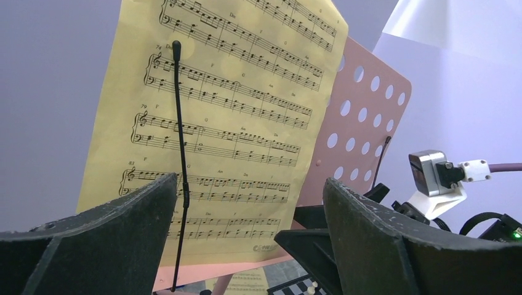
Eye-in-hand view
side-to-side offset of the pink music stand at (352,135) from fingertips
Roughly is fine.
Around 13 cm right.
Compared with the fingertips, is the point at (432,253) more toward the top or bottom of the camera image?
The point at (432,253) is nearer the bottom of the camera image than the fingertips.
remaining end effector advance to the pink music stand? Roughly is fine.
It's 16 cm.
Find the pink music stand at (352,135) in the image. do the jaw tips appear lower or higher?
The jaw tips are lower in the image.
